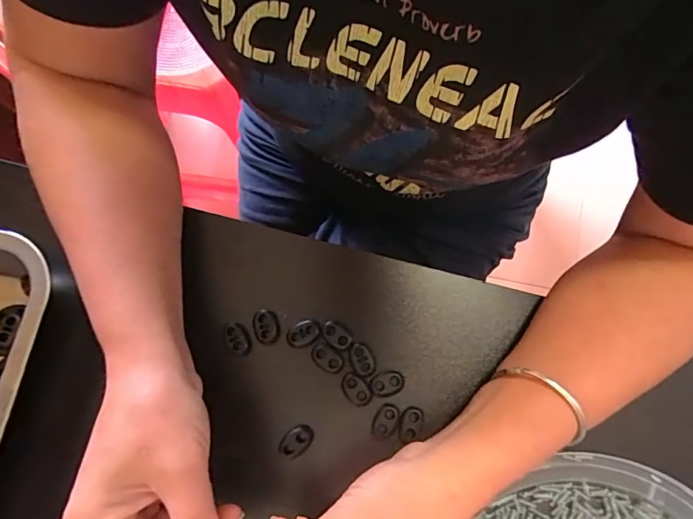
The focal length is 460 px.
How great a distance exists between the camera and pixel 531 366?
24.9 centimetres

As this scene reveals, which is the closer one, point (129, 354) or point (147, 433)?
point (147, 433)

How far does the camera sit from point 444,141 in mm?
249

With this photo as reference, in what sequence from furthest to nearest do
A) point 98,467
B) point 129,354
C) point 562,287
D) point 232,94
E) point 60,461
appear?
point 232,94
point 60,461
point 562,287
point 129,354
point 98,467

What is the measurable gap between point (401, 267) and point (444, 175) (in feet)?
0.60

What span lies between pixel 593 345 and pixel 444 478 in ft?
0.35

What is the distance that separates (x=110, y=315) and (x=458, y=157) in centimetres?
20.7

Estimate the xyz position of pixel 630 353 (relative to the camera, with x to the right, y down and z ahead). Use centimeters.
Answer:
(15.4, 5.1, 23.5)

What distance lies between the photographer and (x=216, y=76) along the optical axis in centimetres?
77.8

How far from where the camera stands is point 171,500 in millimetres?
215

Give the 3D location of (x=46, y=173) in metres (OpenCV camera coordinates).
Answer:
(-0.182, -0.052, 0.297)

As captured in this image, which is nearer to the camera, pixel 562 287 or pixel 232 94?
pixel 562 287

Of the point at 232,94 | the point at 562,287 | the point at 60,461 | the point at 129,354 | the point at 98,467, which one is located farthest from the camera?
the point at 232,94

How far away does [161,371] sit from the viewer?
0.774ft

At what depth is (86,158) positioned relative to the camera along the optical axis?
0.954ft

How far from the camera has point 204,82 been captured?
76.0cm

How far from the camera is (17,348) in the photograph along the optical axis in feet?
0.91

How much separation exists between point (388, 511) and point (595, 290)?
173 millimetres

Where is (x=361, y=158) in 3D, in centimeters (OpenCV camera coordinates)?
(1.0, -6.4, 29.1)

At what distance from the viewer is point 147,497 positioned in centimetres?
21.9

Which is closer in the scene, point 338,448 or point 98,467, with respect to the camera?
point 98,467

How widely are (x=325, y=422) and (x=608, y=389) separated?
0.23 m

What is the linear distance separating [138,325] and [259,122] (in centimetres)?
34.5
